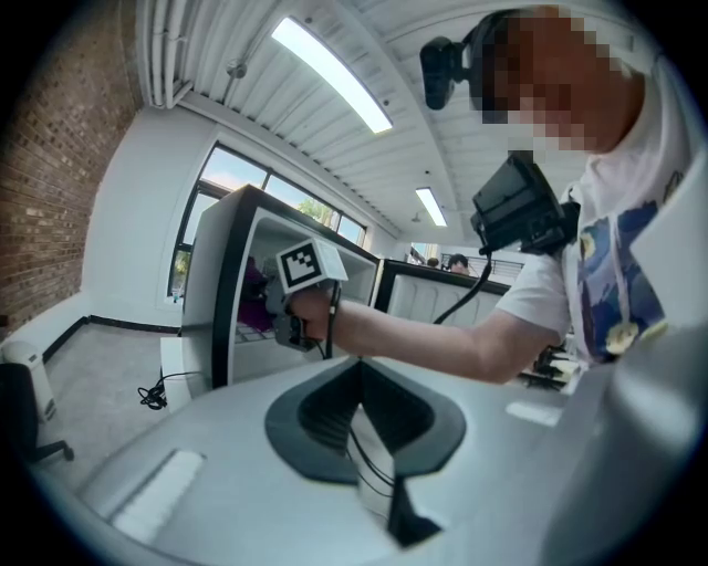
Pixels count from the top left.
- the cloth located at (257, 304) depth from viewpoint: 0.24 m
- point (439, 157) camera depth: 1.45 m
- deeper of point (418, 180) and point (322, 262): point (418, 180)
- point (438, 234) observed depth: 3.69 m
- point (386, 202) distance to camera: 3.07 m
